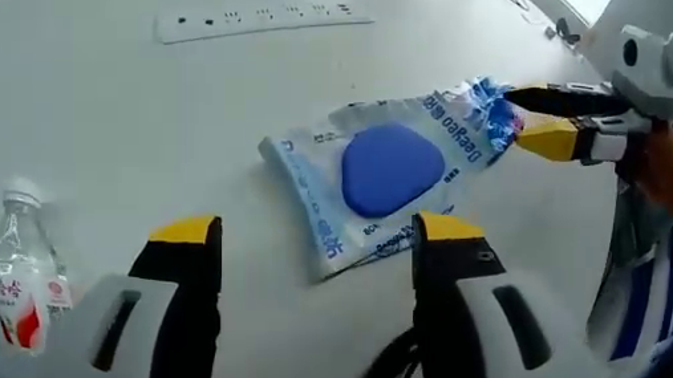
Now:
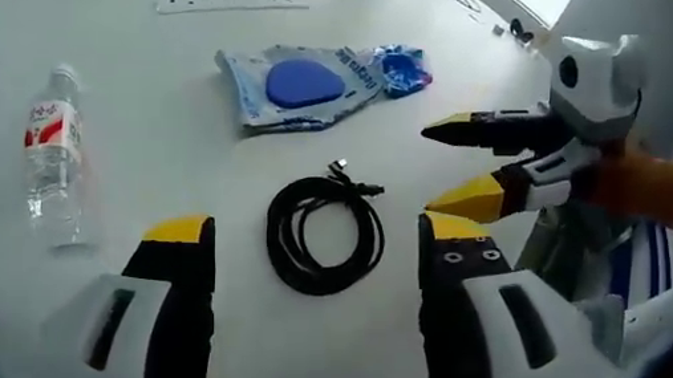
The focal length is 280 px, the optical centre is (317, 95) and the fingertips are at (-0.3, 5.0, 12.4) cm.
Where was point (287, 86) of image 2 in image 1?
[374, 180]
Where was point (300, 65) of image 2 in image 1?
[386, 135]
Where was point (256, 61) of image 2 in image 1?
[324, 138]
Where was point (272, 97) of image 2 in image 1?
[354, 203]
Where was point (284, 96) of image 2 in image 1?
[371, 199]
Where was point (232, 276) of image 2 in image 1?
out of view
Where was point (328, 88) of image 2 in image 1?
[425, 169]
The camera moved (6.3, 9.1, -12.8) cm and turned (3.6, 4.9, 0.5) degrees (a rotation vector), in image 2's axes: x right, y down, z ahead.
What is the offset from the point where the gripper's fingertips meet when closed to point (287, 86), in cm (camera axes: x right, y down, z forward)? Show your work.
Same point in image 1: (374, 180)
Lens distortion: small
With the camera's turn undone = (374, 180) rotated by (-3.6, -4.9, -0.5) degrees = (351, 198)
Shift in y = 198 − 86 = 112 px
Pixels from centre = 198 − 95 = 103 px
Depth = (focal length × move down − pixels from centre × move ahead) / shift = (280 × 9.1 − 103 × (-12.8)) / 112 = (2548 − (-1318.4)) / 112 = 3866.4 / 112 = 34.5 cm
Right of the camera = (x − centre x) × depth / focal length = (287 − 317) × 34.5 / 280 = -3.7 cm
Down from the camera = (y − centre y) × depth / focal length = (86 − 95) × 34.5 / 280 = -1.1 cm
From the fingertips = (right, down, depth) − fingertips = (-3.7, -1.1, 34.5) − (-0.3, 5.0, 12.4) = (-3.4, -6.1, 22.1) cm
Between the fingers? no
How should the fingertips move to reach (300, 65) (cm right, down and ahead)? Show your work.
Same point in image 1: (386, 135)
Lens distortion: small
With the camera's turn undone = (386, 135) rotated by (-3.6, -4.9, -0.5) degrees = (362, 152)
Shift in y = 152 − 65 = 87 px
Pixels from centre = 152 − 95 = 57 px
Depth = (focal length × move down − pixels from centre × move ahead) / shift = (280 × 9.1 − 57 × (-12.8)) / 87 = (2548 − (-729.6)) / 87 = 3277.6 / 87 = 37.7 cm
Right of the camera = (x − centre x) × depth / focal length = (300 − 317) × 37.7 / 280 = -2.3 cm
Down from the camera = (y − centre y) × depth / focal length = (65 − 95) × 37.7 / 280 = -4.0 cm
From the fingertips = (right, down, depth) − fingertips = (-2.3, -4.0, 37.7) − (-0.3, 5.0, 12.4) = (-2.0, -9.0, 25.3) cm
Between the fingers? no
